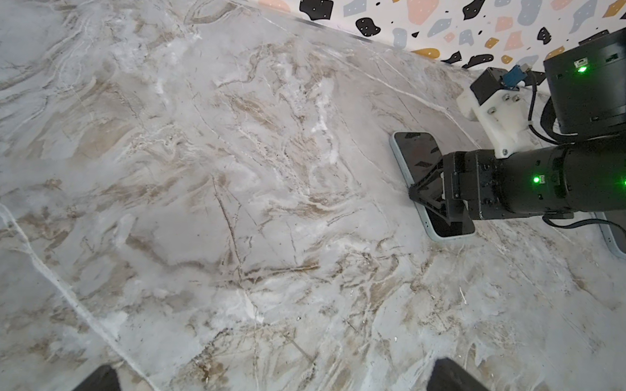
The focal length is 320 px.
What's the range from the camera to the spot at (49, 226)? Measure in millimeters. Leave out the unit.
237
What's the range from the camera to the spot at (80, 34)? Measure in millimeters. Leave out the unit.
331
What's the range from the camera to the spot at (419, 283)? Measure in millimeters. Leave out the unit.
371
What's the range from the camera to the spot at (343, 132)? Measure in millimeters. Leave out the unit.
431
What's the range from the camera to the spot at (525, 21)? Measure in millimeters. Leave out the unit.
627
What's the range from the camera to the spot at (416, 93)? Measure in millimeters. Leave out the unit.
543
